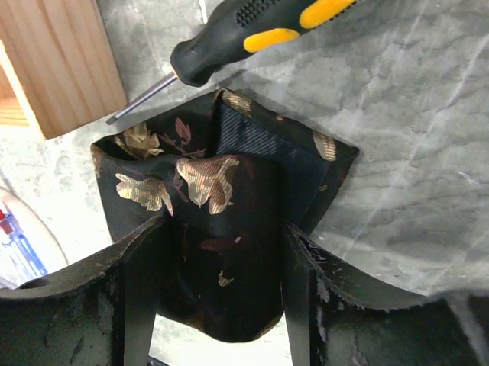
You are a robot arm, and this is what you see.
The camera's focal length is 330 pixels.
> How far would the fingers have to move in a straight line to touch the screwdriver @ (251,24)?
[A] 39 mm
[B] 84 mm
B
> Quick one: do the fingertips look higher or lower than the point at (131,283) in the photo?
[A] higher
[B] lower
A
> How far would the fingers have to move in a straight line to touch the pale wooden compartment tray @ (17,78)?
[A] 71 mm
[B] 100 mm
B
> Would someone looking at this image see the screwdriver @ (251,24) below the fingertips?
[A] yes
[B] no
B
